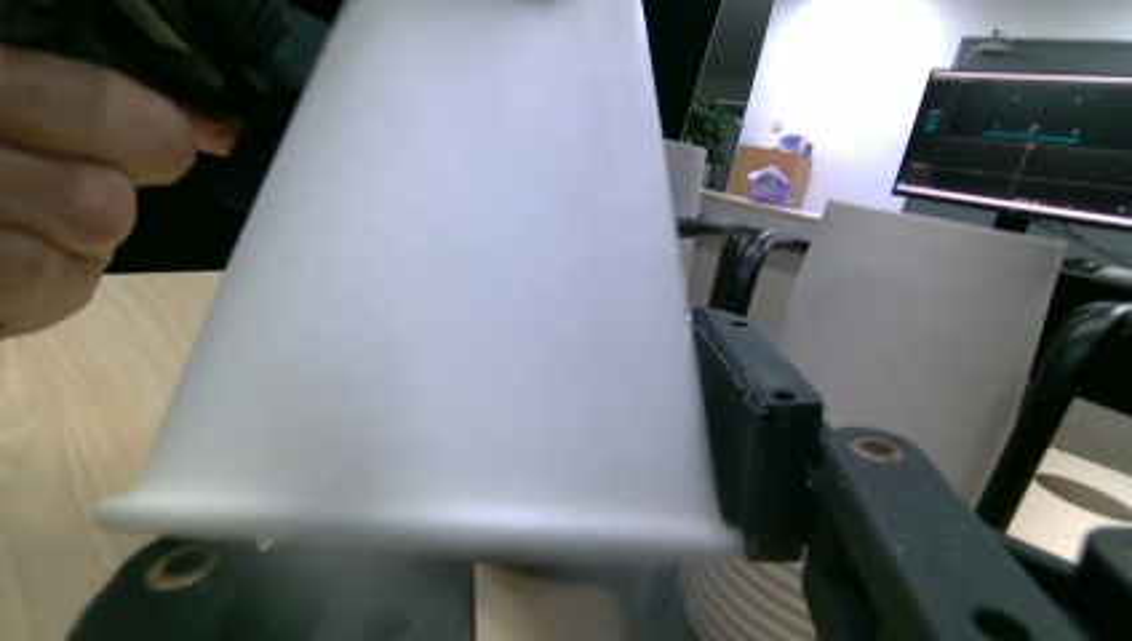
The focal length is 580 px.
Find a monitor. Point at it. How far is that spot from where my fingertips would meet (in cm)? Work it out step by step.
Where the fingertips would meet: at (610, 353), depth ~ 11.2 cm
Monitor: at (1021, 140), depth ~ 154.8 cm
Ahead = object depth - fingertip depth = 154.8 - 11.2 = 143.6 cm
Right of the fingertips ~ 121.8 cm
Down from the fingertips ~ -48.9 cm
Total distance = sqrt(ahead**2 + right**2 + down**2) = sqrt(143.6**2 + 121.8**2 + (-48.9)**2) = 194.5 cm
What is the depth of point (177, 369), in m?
0.296
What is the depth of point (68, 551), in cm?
17.5
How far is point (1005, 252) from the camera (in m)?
0.125
